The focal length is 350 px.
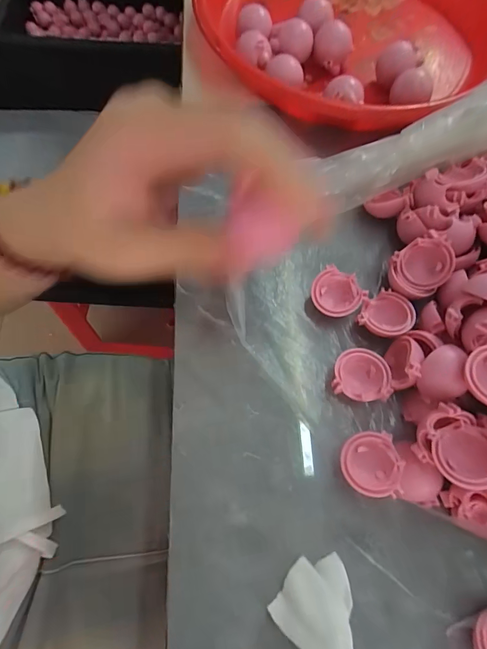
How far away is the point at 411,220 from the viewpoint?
8.48 inches

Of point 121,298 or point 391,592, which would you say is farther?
point 121,298

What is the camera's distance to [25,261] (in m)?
0.201

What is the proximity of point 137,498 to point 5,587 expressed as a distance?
0.342ft

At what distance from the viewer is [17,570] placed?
0.257m

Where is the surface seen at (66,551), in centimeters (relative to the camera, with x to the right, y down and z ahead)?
(-14.6, 18.7, 29.1)

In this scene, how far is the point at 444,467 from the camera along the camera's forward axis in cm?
16.4

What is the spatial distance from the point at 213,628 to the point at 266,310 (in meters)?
0.161

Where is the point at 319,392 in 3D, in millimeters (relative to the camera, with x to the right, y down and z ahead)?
(43, 39, 200)

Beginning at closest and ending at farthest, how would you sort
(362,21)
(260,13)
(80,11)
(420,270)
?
1. (420,270)
2. (260,13)
3. (362,21)
4. (80,11)

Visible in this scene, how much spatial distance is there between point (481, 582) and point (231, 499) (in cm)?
12.6

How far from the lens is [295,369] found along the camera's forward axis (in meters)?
0.204

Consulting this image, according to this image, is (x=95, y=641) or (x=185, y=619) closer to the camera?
(x=185, y=619)

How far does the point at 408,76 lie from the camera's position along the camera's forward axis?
0.845 feet

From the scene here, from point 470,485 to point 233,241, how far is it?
0.492 feet

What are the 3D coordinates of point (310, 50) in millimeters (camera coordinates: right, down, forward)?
(54, -223, 287)

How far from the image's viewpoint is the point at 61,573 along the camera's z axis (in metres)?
0.290

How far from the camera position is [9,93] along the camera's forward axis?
0.605 metres

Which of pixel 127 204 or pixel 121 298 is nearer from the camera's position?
pixel 127 204

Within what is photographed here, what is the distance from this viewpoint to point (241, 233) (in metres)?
0.134

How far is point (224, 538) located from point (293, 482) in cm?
4.4

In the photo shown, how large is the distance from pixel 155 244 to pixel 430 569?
201 mm

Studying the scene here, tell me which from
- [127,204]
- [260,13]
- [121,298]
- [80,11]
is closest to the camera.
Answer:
[127,204]
